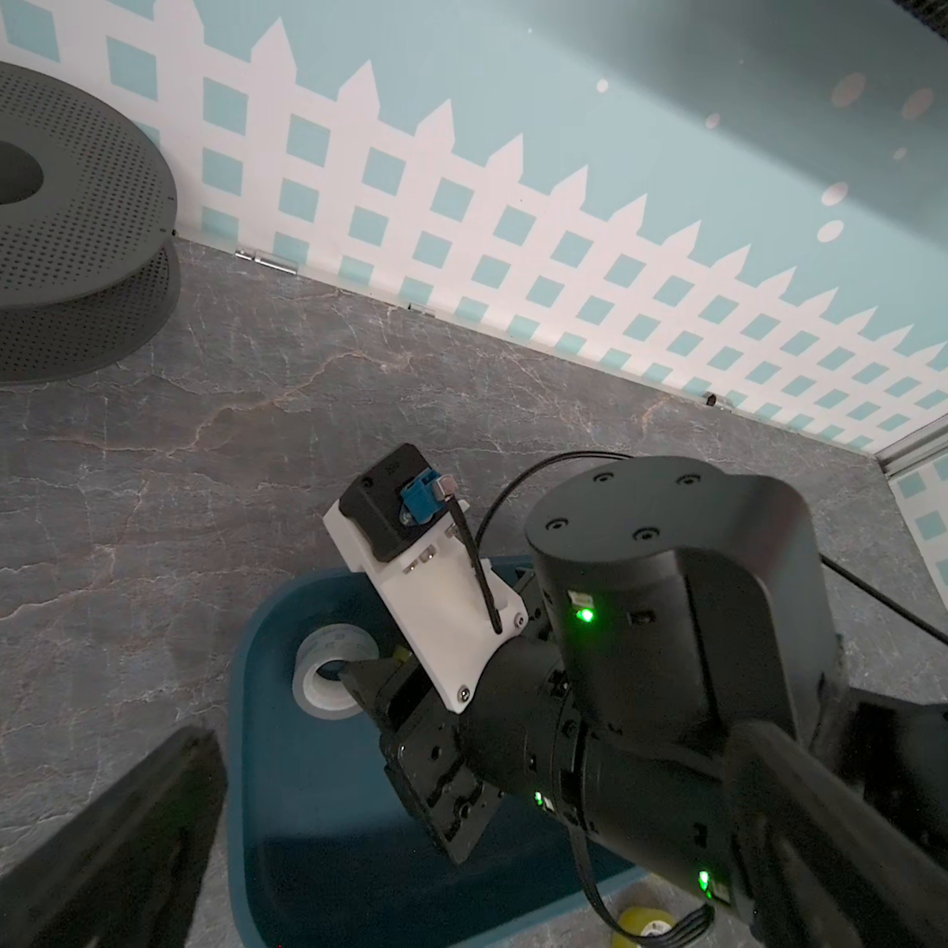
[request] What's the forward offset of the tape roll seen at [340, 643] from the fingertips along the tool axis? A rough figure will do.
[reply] Around 17 cm to go.
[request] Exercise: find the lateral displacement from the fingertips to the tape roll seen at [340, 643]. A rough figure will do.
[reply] Just about 7 cm left.
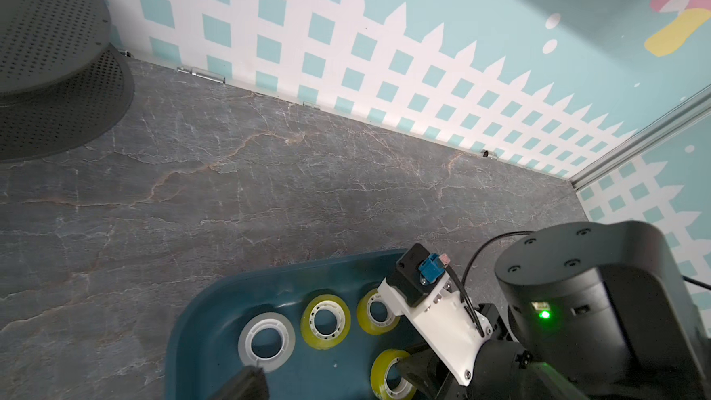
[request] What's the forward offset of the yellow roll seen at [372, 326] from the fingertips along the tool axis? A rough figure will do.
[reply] Around 15 cm to go.
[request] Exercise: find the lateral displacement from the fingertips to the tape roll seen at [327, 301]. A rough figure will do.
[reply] Just about 7 cm left.
